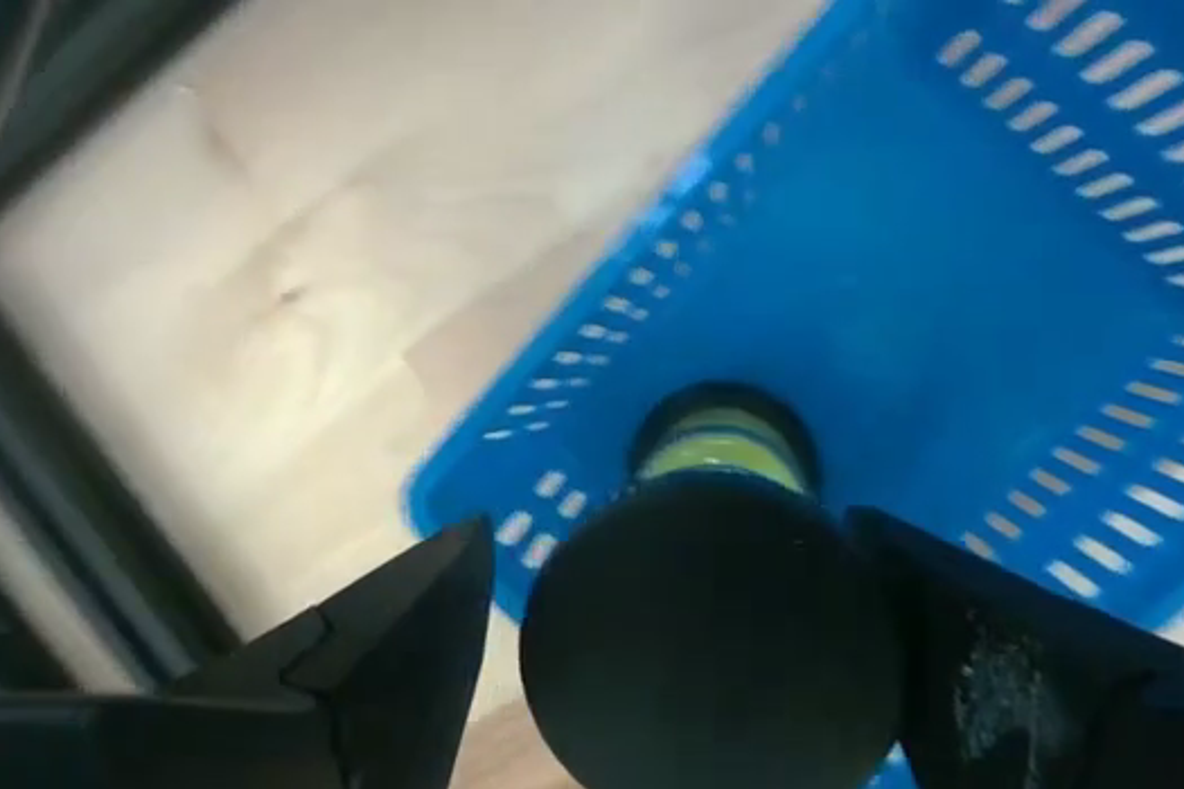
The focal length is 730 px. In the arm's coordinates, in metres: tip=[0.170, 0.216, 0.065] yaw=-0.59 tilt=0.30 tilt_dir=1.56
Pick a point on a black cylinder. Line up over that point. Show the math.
Black cylinder: at (707, 627)
Going straight down, the gripper lands at: (677, 540)
Error right in the image ~ 0.006 m
Error up in the image ~ -0.001 m
Image right, in the arm's axes = (cos(yaw), sin(yaw)) = (cos(-0.59), sin(-0.59)) = (0.831, -0.556)
Image up, in the arm's axes = (-sin(yaw), cos(yaw)) = (0.556, 0.831)
Move = error right * image right + error up * image up = 0.006 * (0.831, -0.556) + (-0.001) * (0.556, 0.831) = (0.004, -0.004) m
Target = tip + move = (0.170, 0.216) + (0.004, -0.004) = (0.174, 0.212) m
Distance to move = sqrt(0.004**2 + (-0.004)**2) = 0.006 m
Already lined up (within 0.02 m)? 0.006 < 0.02, so yes
